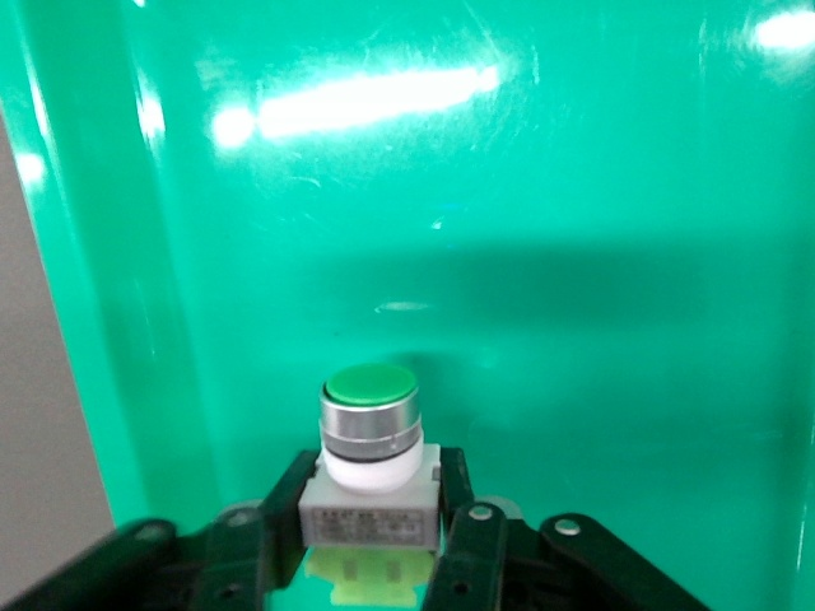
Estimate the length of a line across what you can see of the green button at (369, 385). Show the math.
Real size ≈ 2.5 cm
Opposite edges: (326, 385), (417, 385)
Size in the image = 417 - 326 = 91 px
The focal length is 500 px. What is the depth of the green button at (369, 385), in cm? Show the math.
Depth = focal length * real size / size in the image = 500 * 2.5 / 91 = 13.7 cm
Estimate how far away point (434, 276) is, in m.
0.167
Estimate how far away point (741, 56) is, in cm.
14.2
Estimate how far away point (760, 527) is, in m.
0.175
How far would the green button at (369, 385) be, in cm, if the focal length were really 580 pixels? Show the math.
Depth = focal length * real size / size in the image = 580 * 2.5 / 91 = 15.9 cm
